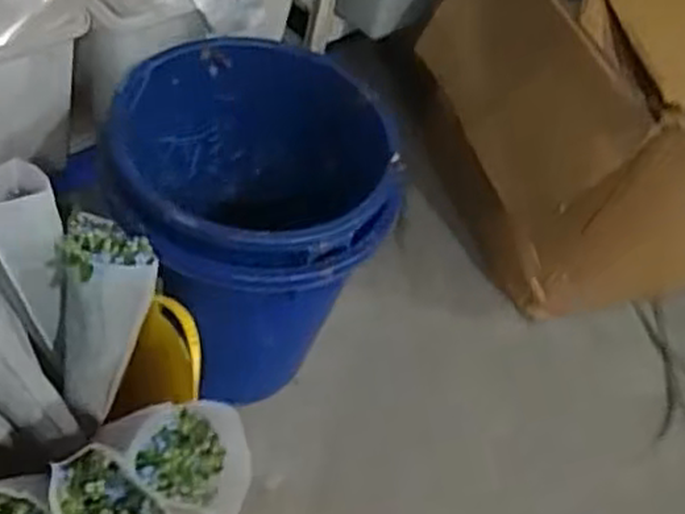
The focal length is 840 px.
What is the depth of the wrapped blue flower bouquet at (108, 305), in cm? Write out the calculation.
Opposite edges: (146, 238), (80, 417)
Real size ≈ 27.0 cm
Size in the image = sqrt((146 - 80)^2 + (417 - 238)^2) = 191 px
Distance = focal length * real size / size in the image = 840 * 27.0 / 191 = 118.7 cm
